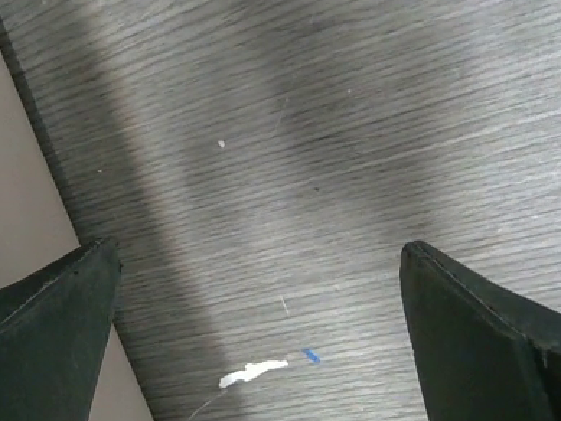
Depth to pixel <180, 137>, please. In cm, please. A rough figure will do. 19
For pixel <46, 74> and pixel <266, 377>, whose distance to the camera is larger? pixel <266, 377>
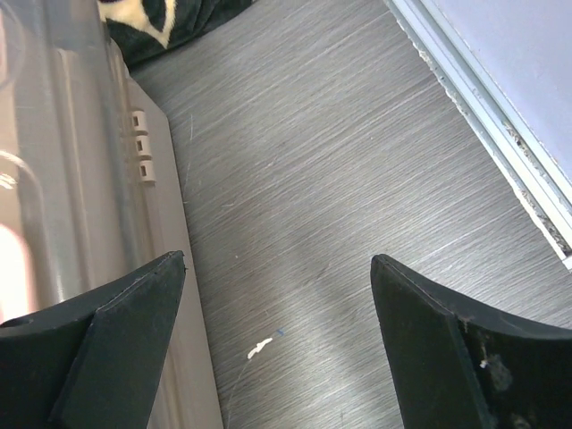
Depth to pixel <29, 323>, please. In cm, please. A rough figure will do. 7
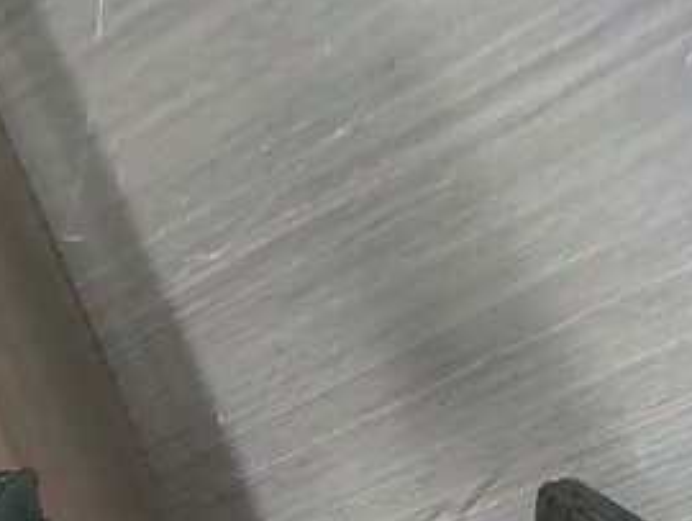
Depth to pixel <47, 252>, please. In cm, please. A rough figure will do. 35
